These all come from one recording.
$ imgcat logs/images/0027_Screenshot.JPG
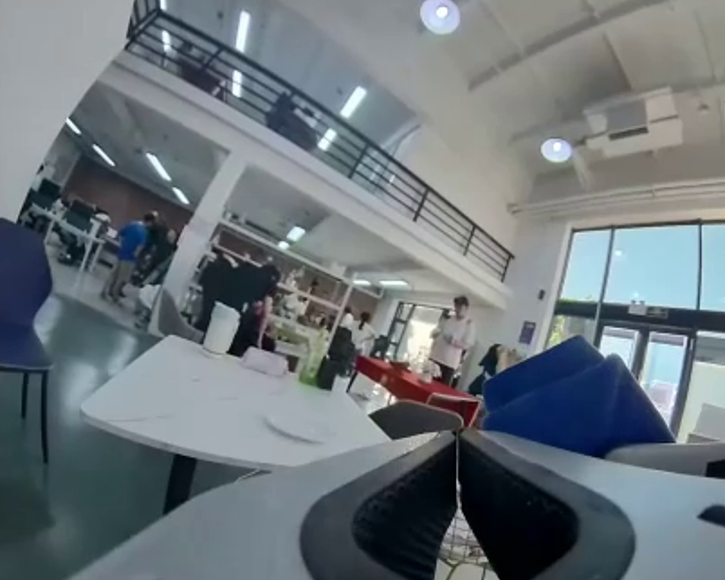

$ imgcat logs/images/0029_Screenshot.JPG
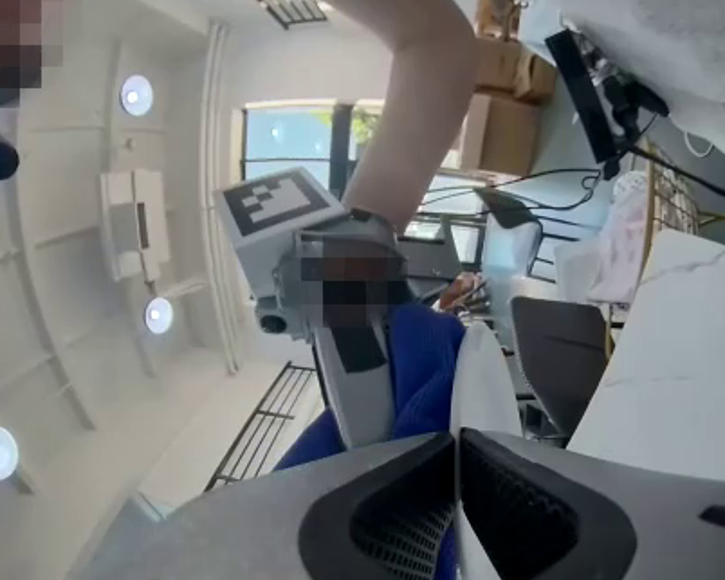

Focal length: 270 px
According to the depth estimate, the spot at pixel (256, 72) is 13 feet from the camera.
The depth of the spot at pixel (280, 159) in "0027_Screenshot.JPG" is 11 feet.
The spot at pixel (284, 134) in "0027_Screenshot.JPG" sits 13 feet from the camera.
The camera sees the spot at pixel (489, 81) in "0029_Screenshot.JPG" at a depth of 7 feet.
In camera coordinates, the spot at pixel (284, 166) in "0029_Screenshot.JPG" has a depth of 15 feet.
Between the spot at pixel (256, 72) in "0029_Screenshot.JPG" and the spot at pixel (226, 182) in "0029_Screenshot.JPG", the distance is 6 feet.
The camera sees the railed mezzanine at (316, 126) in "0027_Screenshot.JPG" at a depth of 14 feet.
